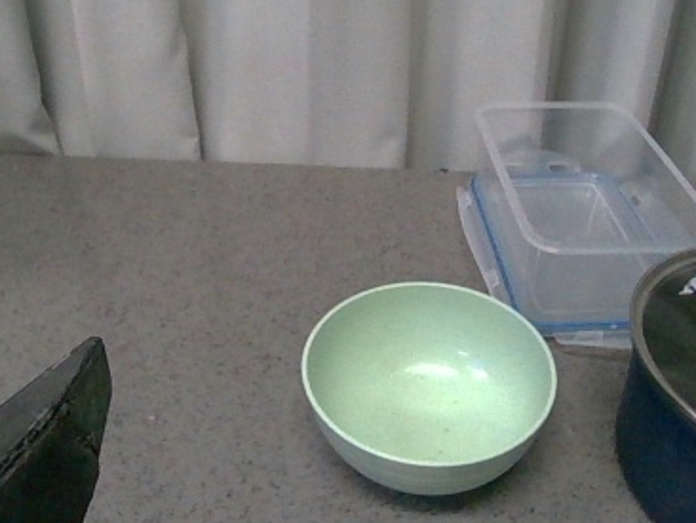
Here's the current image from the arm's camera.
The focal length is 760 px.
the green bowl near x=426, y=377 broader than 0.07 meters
yes
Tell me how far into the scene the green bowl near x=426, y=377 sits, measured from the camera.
In camera coordinates, the green bowl near x=426, y=377 has a depth of 45.8 centimeters.
